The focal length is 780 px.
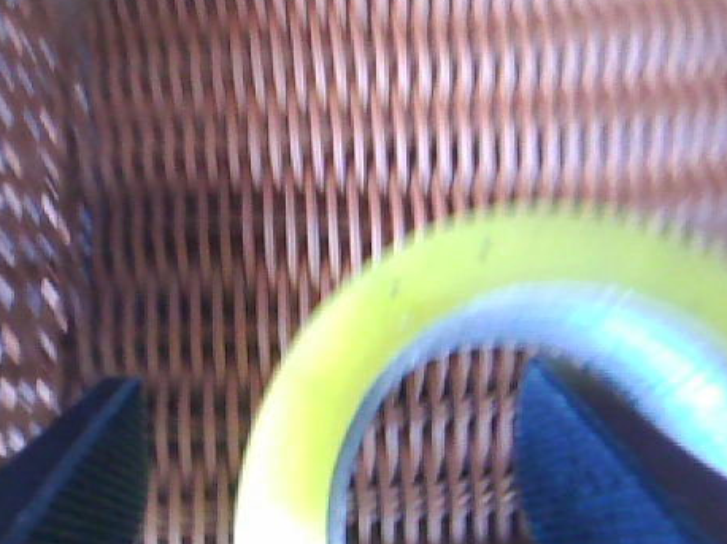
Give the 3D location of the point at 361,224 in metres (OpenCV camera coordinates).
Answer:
(-0.001, -0.012, 0.200)

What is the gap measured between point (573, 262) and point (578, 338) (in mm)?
18

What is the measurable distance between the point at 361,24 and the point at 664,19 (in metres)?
0.082

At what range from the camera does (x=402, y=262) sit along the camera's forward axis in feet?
0.476

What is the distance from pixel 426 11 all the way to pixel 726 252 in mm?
101

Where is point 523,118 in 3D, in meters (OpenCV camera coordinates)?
(0.042, -0.041, 0.206)

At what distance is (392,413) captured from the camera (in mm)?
193

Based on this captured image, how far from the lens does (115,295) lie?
0.195m

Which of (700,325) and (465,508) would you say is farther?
(465,508)

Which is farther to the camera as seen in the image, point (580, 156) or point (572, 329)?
point (580, 156)

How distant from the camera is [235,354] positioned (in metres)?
0.194

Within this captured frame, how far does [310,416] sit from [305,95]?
0.099 m

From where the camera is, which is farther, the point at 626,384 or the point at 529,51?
the point at 529,51

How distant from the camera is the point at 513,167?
8.00 inches

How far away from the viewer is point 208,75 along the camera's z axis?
0.679ft

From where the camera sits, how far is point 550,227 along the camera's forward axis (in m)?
0.147

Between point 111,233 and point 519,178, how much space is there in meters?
0.106

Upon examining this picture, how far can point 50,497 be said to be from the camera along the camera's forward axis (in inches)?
2.93

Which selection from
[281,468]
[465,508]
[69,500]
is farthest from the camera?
[465,508]

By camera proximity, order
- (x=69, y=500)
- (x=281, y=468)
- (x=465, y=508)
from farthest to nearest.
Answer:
1. (x=465, y=508)
2. (x=281, y=468)
3. (x=69, y=500)

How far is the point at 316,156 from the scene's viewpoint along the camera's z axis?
0.203 m

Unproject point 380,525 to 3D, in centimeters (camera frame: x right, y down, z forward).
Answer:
(0.4, 6.0, 18.9)
